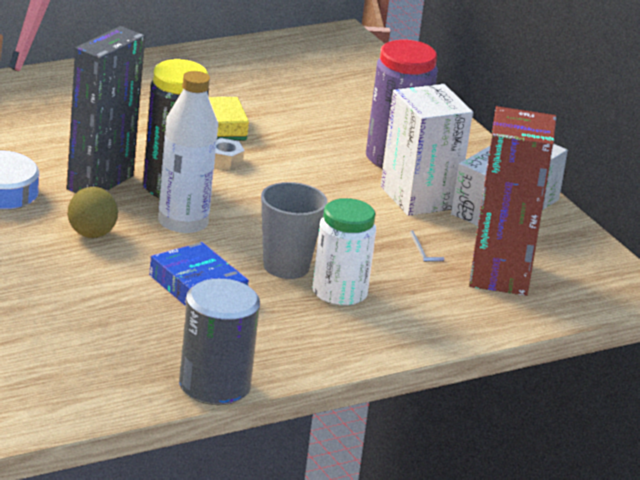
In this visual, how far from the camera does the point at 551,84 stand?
3288mm

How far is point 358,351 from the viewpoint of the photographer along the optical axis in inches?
107.69

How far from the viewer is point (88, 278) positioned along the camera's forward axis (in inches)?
110.48

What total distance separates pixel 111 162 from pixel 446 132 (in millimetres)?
386

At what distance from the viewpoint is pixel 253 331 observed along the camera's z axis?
259.2 cm

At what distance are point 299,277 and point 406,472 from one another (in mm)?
992

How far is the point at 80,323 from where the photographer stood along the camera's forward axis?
2.725m

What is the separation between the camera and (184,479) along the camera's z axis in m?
3.718

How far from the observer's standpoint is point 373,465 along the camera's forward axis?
3.874 meters

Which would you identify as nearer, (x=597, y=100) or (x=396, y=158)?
(x=396, y=158)

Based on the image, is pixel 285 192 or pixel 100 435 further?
pixel 285 192

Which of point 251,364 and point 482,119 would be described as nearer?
point 251,364

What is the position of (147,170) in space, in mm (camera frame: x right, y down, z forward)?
(-198, -80, 2966)

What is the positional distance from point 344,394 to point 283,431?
3.593 feet

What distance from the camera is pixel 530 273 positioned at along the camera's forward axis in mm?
2857

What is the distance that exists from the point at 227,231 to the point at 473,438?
80.0cm

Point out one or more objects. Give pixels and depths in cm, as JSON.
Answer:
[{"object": "box", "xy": [105, 110], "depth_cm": 291.2}]

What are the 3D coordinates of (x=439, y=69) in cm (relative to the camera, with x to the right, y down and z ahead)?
(16.3, -23.2, 352.2)
